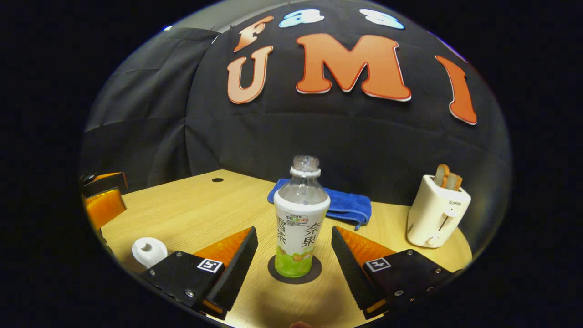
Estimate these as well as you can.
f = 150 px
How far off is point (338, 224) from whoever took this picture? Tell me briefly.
About 13.9 in.
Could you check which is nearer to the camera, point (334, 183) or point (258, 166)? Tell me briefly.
I'd say point (334, 183).
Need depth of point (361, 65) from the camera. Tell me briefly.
Point (361, 65) sits about 12.0 in away.
